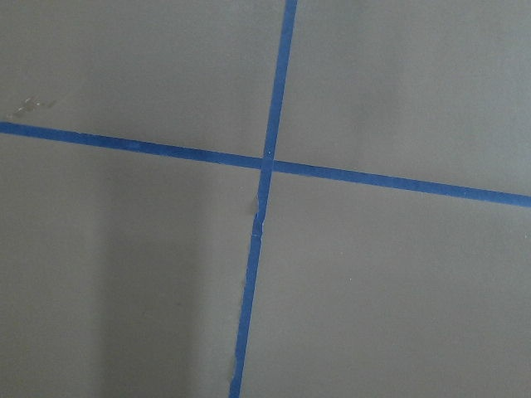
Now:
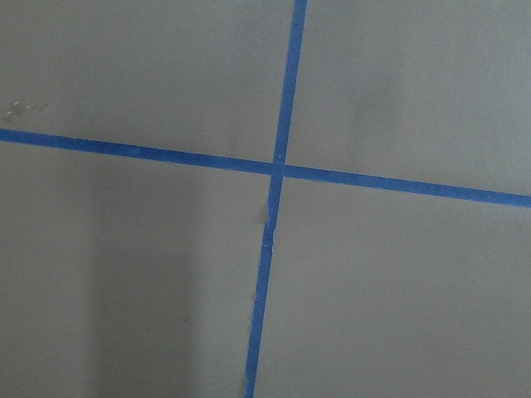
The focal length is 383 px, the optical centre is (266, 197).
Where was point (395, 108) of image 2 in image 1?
[377, 108]
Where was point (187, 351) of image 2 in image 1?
[180, 333]
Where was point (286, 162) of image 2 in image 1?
[275, 158]
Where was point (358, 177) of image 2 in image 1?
[342, 173]
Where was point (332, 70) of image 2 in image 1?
[318, 73]
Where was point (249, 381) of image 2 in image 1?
[238, 363]
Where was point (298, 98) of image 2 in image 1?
[286, 98]
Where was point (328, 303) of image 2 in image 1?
[313, 291]
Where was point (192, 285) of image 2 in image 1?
[186, 271]
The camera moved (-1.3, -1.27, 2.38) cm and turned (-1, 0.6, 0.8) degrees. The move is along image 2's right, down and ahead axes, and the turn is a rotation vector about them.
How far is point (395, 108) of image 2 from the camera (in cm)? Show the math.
In image 1: (377, 108)
Lens distortion: small
Corrected for the turn = (377, 108) rotated by (1, -0.6, -0.8) degrees = (372, 100)
Disparity in x = 372 − 395 = -23 px
Pixels from centre = 372 − 266 = 106 px
Depth = (focal length × move right − pixels from centre × move ahead) / disparity = (383 × (-1.3) − 106 × 2.38) / (-23) = (-497.9 − 252.28) / (-23) = -750.18 / (-23) = 32.6 cm
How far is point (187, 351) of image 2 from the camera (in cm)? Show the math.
In image 1: (180, 333)
Lens distortion: small
Corrected for the turn = (180, 333) rotated by (1, -0.6, -0.8) degrees = (178, 327)
Disparity in y = 327 − 351 = -24 px
Pixels from centre = 327 − 197 = 130 px
Depth = (focal length × move down − pixels from centre × move ahead) / disparity = (383 × (-1.27) − 130 × 2.38) / (-24) = (-486.41 − 309.4) / (-24) = -795.81 / (-24) = 33.2 cm
